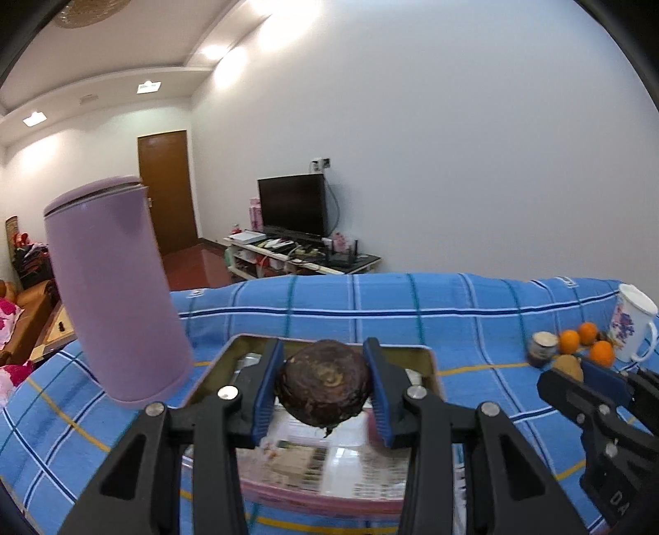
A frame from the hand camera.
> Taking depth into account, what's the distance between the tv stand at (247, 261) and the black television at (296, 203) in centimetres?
73.6
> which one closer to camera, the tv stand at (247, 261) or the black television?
black television
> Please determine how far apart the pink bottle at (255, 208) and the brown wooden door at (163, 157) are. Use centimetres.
255.2
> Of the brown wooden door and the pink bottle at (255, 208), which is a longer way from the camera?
brown wooden door
